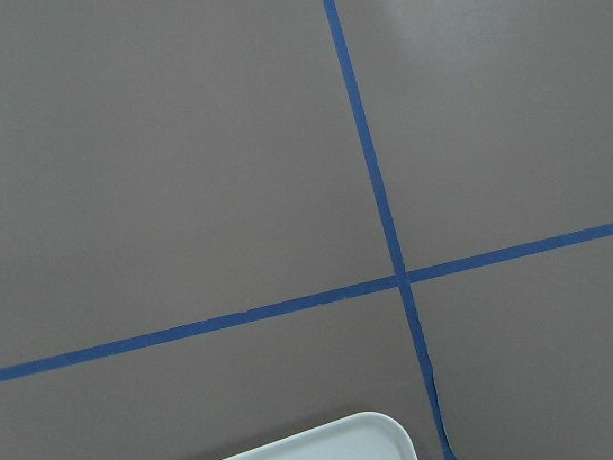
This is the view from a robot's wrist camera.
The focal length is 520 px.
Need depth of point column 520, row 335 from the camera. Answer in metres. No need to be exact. Approximately 0.42 metres.
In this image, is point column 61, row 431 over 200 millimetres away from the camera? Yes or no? yes
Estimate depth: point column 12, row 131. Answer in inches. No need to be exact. Looks like 18 inches.
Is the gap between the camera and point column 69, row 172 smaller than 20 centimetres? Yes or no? no
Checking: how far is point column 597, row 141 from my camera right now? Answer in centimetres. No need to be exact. Estimated at 45 centimetres.
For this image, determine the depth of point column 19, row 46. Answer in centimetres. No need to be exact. Its depth is about 48 centimetres.
